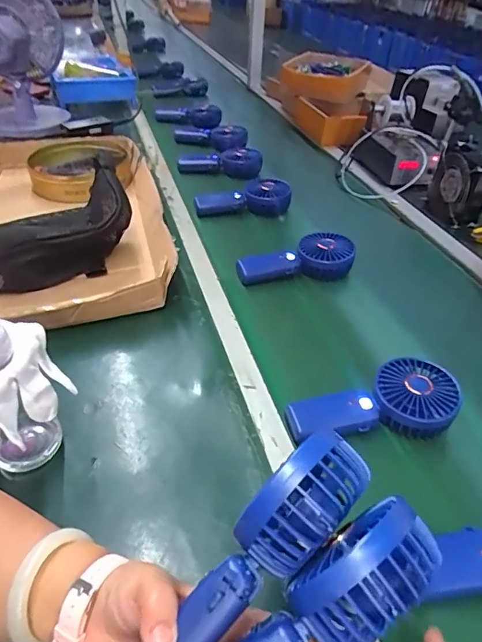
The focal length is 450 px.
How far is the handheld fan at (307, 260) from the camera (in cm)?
69.9
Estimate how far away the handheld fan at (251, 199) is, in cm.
84.2
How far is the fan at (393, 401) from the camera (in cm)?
48.6
